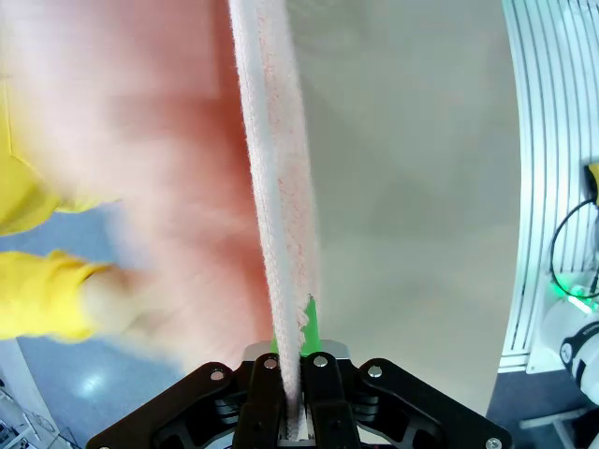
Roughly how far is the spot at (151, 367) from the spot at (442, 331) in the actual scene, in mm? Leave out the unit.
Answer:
1874
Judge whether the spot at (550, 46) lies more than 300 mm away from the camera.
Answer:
yes
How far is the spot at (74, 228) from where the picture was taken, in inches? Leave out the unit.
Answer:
68.4
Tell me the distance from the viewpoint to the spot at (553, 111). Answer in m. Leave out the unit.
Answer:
0.496
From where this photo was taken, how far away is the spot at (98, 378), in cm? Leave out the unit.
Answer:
200.7
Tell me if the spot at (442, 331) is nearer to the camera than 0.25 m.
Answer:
no
